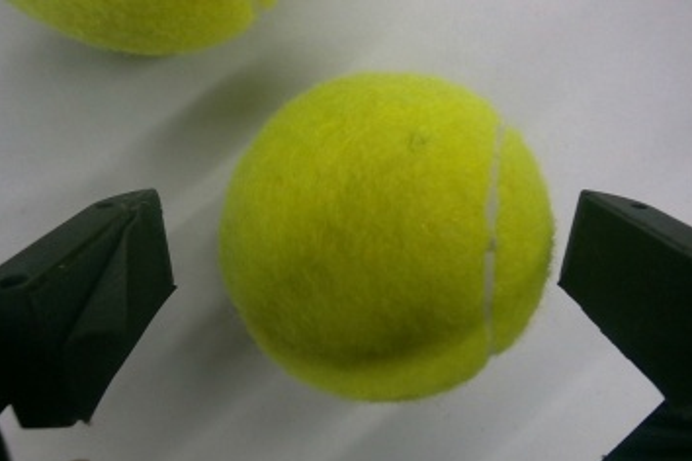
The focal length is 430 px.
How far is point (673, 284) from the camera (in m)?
0.070
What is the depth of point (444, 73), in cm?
12.3
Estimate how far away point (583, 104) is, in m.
0.137
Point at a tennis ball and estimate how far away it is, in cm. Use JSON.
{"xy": [386, 227], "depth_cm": 6.2}
